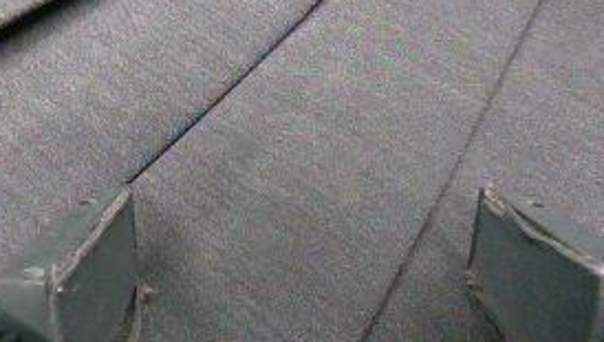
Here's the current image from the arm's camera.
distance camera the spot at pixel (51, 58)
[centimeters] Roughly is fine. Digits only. 13
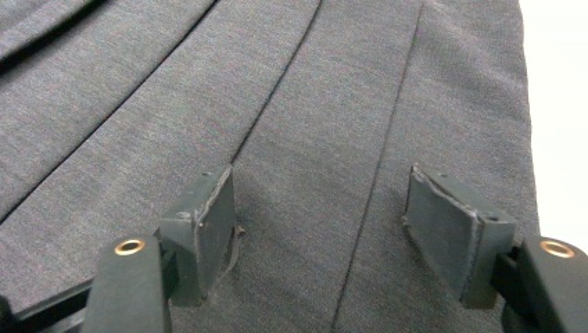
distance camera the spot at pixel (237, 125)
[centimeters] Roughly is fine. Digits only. 12
